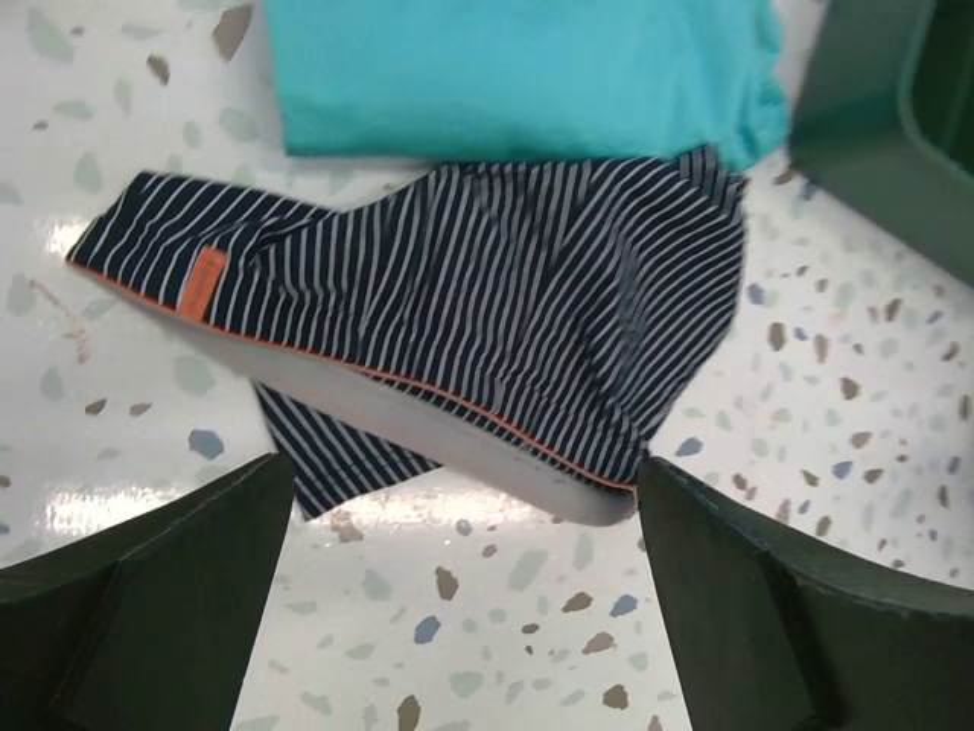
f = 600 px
Query: The small navy striped cloth underwear at (545, 303) stays put; if you carried the green tray at (884, 114) there, would you move it right or left across the image?
Result: left
Query: On screen, relative to the green tray at (884, 114), is the small navy striped cloth underwear at (545, 303) up or down?
Result: down
Query: Can you tell me whether moving the gripper 0.07 meters forward would bring its fingertips beyond the small navy striped cloth underwear at (545, 303)? (Y/N)
Result: N
